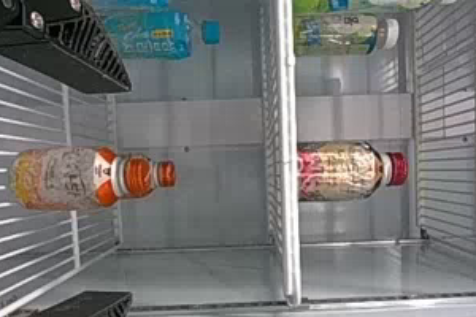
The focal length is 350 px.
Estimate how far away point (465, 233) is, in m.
0.60
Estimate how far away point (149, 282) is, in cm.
45.2
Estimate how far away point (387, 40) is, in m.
0.49
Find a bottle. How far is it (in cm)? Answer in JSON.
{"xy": [64, 178], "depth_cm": 34.2}
